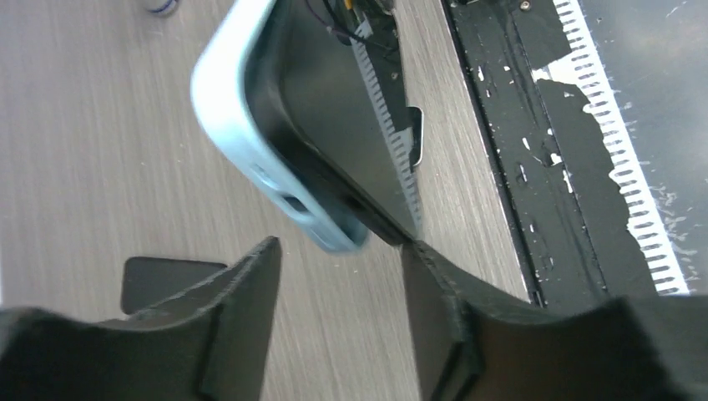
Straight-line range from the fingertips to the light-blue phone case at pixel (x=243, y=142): 8.0 centimeters.
